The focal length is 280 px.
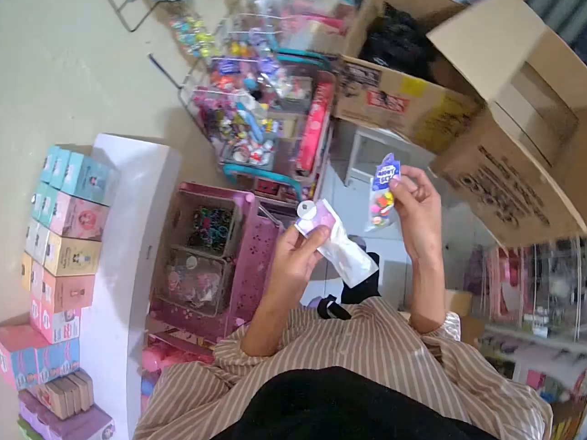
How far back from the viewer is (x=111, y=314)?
0.30 meters

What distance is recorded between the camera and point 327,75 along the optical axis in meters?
0.80

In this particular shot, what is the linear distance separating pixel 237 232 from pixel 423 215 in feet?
1.09

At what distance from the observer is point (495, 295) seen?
0.83m

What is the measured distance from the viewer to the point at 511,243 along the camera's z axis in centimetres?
55.1

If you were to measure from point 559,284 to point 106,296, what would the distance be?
1069 millimetres

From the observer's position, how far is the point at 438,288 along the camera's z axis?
0.32 meters

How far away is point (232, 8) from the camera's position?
0.54 metres

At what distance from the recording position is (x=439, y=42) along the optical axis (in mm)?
366

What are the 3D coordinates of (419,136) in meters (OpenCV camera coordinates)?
(0.331, -0.223, 0.667)

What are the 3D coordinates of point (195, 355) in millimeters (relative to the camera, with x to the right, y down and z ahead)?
(-195, 263, 477)

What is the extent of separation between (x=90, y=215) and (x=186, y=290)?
0.24 metres

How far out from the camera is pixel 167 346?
491 millimetres

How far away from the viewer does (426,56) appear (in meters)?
0.60

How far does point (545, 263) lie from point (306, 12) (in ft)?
3.83

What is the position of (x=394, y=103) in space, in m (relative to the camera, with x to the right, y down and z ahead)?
(0.228, -0.267, 0.572)
